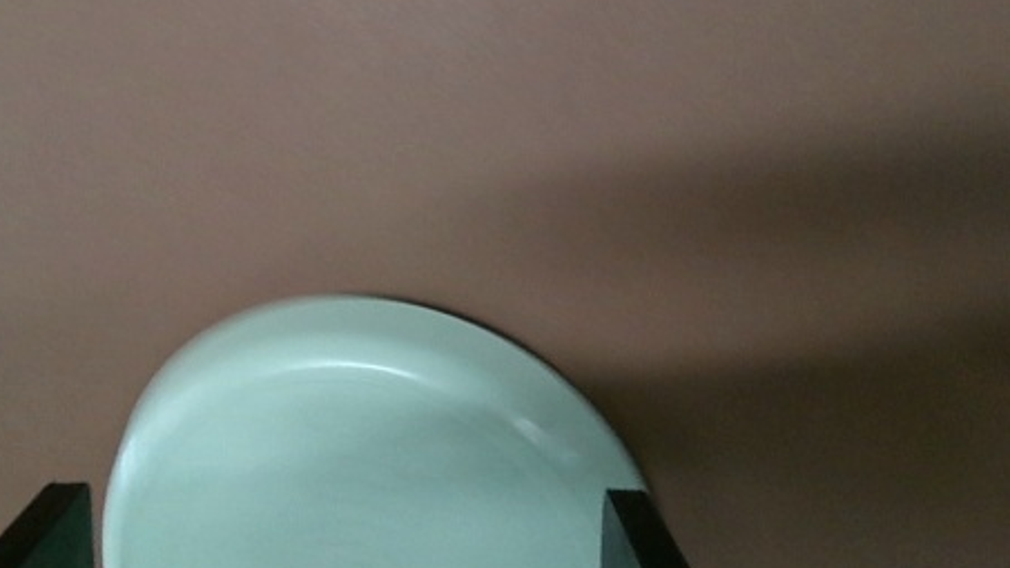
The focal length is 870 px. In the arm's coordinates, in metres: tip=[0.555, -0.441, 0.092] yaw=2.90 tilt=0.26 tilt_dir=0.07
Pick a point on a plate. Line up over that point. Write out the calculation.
Plate: pixel (355, 504)
Going straight down, the gripper lands at: (439, 352)
Error right in the image ≈ -0.024 m
Error up in the image ≈ -0.047 m
Image right, in the arm's axes = (cos(yaw), sin(yaw)) = (cos(2.90), sin(2.90)) = (-0.971, 0.239)
Image up, in the arm's axes = (-sin(yaw), cos(yaw)) = (-0.239, -0.971)
Move = error right · image right + error up · image up = -0.024 · (-0.971, 0.239) + (-0.047) · (-0.239, -0.971) = (0.035, 0.040) m
Target = tip + move = (0.555, -0.441) + (0.035, 0.040) = (0.590, -0.401) m
Length of the move = √(0.035² + 0.040²) = 0.053 m
Already lined up (within 0.02 m)? 0.053 ≥ 0.02, so no
